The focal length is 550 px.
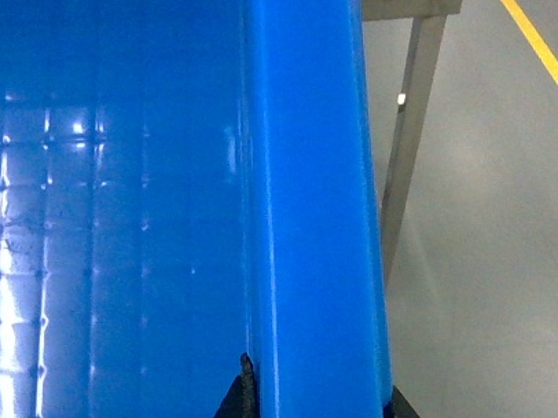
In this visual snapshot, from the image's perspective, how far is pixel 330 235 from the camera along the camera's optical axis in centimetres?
7.6

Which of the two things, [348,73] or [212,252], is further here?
[212,252]

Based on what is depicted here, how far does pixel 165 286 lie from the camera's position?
8.92 inches

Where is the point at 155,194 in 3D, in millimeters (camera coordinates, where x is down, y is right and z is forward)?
(-6, -54, 239)

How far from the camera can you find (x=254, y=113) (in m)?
0.082

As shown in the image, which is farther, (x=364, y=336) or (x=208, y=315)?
(x=208, y=315)

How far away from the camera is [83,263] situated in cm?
22.9

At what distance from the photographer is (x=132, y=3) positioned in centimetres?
26.5

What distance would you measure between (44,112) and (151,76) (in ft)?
0.166

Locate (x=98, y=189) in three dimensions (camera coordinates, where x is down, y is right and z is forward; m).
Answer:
(-0.009, -0.079, 0.239)

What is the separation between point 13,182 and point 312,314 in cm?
20.6

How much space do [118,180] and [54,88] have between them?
53 millimetres

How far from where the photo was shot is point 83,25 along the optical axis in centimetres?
25.7

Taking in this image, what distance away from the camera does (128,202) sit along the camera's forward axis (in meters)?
0.237

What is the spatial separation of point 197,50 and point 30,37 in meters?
0.077

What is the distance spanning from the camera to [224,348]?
0.225m

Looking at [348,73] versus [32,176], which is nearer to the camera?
[348,73]

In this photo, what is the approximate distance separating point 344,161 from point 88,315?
175 mm

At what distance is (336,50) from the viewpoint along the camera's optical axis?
0.084 m

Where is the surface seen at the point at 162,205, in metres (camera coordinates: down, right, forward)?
(-0.001, -0.050, 0.238)

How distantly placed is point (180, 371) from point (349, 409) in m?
0.158
